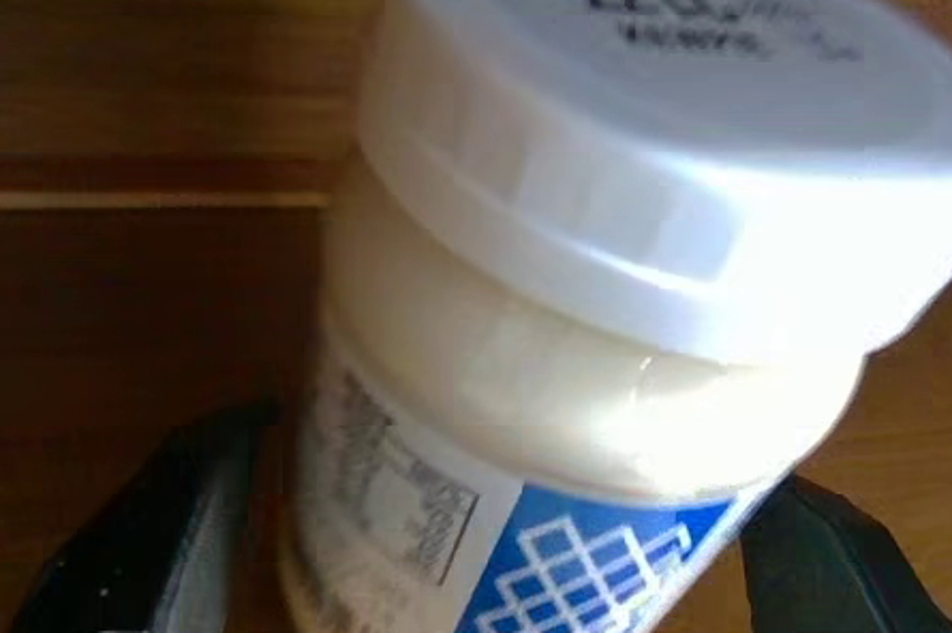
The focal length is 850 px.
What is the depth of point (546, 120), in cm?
5.6
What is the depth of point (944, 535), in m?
0.156
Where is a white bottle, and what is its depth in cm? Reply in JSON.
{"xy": [664, 176], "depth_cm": 5.5}
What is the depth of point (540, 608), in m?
0.088
